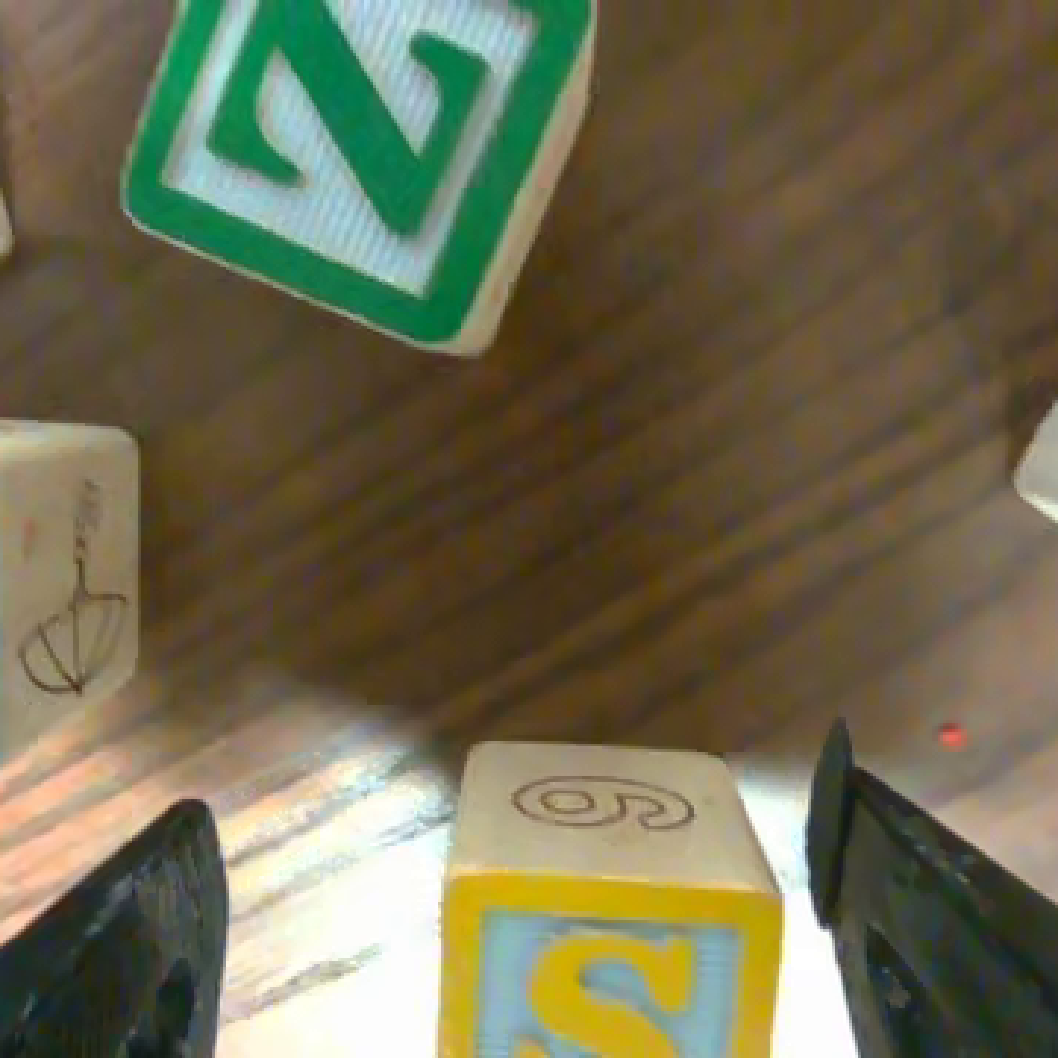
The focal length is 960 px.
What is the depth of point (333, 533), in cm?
10.8
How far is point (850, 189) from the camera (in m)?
0.100
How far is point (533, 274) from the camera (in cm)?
10.3
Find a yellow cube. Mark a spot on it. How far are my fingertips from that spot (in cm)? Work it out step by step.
Where the fingertips would meet: pixel (497, 874), depth ≈ 9.5 cm
Yellow cube: pixel (609, 886), depth ≈ 8.1 cm
Ahead = object depth − fingertip depth = 8.1 − 9.5 = -1.4 cm
Right of the fingertips ≈ 1.0 cm
Down from the fingertips ≈ -0.4 cm
Distance = √(ahead² + right² + down²) = √((-1.4)² + 1.0² + (-0.4)²) = 1.8 cm
